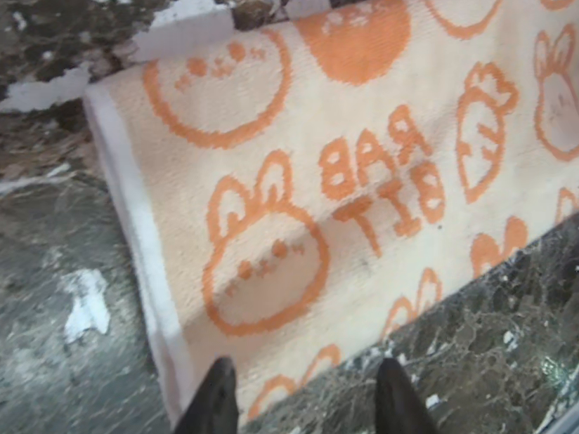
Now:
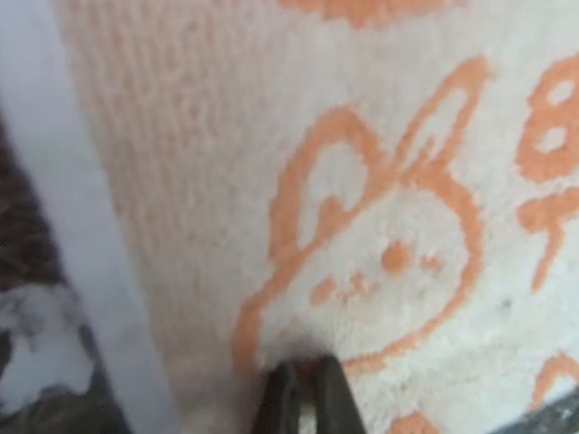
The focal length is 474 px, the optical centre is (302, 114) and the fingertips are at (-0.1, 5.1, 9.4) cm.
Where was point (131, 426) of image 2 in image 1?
[150, 341]
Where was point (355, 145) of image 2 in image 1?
[236, 190]
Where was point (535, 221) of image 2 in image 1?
[344, 217]
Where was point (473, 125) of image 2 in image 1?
[294, 179]
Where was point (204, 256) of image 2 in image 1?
[184, 239]
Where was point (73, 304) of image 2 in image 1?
[103, 278]
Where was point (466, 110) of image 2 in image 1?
[286, 172]
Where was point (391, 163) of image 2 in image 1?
[255, 197]
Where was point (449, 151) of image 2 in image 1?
[287, 193]
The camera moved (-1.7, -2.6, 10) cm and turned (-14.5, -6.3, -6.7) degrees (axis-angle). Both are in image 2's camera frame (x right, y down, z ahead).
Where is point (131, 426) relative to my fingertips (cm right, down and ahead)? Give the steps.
Match in image 1: (150, 341)
Lens distortion: small
With the camera's turn undone = (150, 341) rotated by (14.5, 6.3, 6.7) degrees = (199, 189)
Shift in y = 189 - 426 = -237 px
Pixels from centre = 189 - 114 = 75 px
Depth = (focal length * move down - pixels from centre * move ahead) / shift = (474 * (-2.6) - 75 * 10) / (-237) = (-1232.4 - 750) / (-237) = -1982.4 / (-237) = 8.4 cm
Right of the camera ≈ -3.0 cm
Down from the camera ≈ 5.2 cm
Offset = (right, down, depth) - fingertips = (-3.0, 5.2, 8.4) - (-0.1, 5.1, 9.4) = (-2.9, 0.1, -1.0) cm
Between the fingers? maybe
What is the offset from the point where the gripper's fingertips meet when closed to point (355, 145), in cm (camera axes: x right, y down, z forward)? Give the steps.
Match in image 1: (236, 190)
Lens distortion: small, but non-square pixels can throw off triangulation
Estimated depth ≈ 7.6 cm
Right of the camera = (x - centre x) * depth / focal length = (355 - 302) * 7.6 / 474 = 0.8 cm
Down from the camera = (y - centre y) * depth / focal length = (145 - 114) * 7.6 / 474 = 0.5 cm
Offset = (right, down, depth) - fingertips = (0.8, 0.5, 7.6) - (-0.1, 5.1, 9.4) = (0.9, -4.6, -1.8) cm
Between the fingers? no
